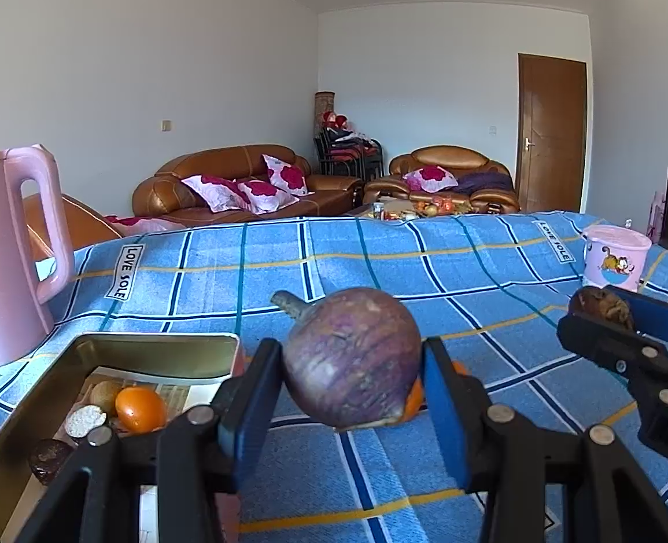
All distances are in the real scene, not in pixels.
Euclidean distance point (x=605, y=61) to point (x=133, y=160)	4.75m.
spatial distance point (x=318, y=242) to point (x=578, y=178)	4.38m.
point (x=416, y=165) observed depth	3.73m.
farther item, point (x=578, y=178) vs point (x=318, y=242)	Point (x=578, y=178).
